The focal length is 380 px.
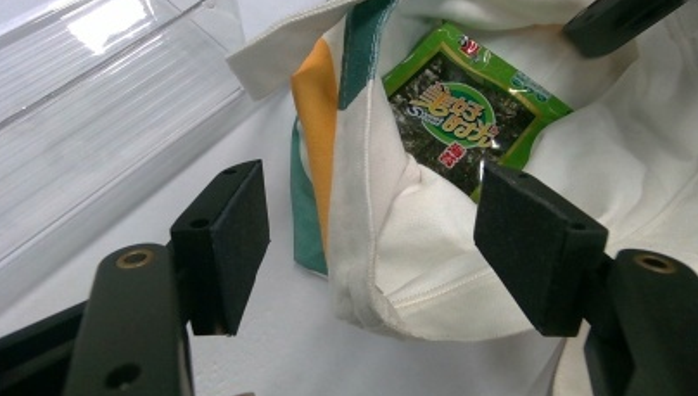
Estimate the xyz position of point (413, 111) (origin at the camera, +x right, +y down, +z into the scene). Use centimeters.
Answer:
(4.2, -5.6, 24.2)

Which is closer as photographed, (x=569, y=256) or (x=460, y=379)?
(x=569, y=256)

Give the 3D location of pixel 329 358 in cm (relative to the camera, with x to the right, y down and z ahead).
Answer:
(-1.1, 8.5, 19.8)

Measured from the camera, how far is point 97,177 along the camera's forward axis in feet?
0.735

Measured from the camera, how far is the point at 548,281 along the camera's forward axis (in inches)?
3.12

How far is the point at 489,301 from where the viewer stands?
0.117 m

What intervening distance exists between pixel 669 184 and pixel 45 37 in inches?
15.99

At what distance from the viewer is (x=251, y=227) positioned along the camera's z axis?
96mm

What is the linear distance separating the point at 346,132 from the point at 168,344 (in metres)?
0.091

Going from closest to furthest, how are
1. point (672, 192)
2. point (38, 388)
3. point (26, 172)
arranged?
point (38, 388) → point (672, 192) → point (26, 172)

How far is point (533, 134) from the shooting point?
0.241 m

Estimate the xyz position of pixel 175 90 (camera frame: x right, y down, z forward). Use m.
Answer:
(-0.119, -0.073, 0.254)

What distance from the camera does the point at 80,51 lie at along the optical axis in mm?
260

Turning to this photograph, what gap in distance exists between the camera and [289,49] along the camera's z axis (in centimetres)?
15.4

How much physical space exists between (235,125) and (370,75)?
0.487 ft

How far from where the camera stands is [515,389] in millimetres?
202

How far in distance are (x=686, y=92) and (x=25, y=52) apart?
0.420 metres

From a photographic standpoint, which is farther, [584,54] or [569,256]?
[584,54]

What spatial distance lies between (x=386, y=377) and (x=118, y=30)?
297 mm

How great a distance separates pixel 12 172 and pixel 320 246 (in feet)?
0.623

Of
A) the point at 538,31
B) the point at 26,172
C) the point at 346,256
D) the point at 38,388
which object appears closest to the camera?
the point at 38,388

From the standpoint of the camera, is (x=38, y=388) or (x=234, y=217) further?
(x=234, y=217)

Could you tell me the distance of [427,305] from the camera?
5.06 inches
